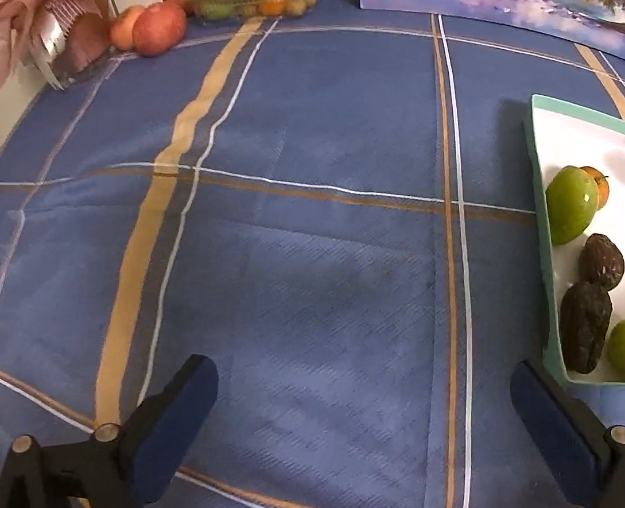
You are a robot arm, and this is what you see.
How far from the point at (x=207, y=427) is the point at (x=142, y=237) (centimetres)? 14.5 cm
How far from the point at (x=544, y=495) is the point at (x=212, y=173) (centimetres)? 31.6 cm
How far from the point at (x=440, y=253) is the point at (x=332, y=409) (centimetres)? 11.5 cm
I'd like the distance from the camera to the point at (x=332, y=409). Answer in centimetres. 18.0 cm
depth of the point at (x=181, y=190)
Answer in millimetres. 259 mm
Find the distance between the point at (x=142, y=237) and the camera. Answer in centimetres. 24.6 cm
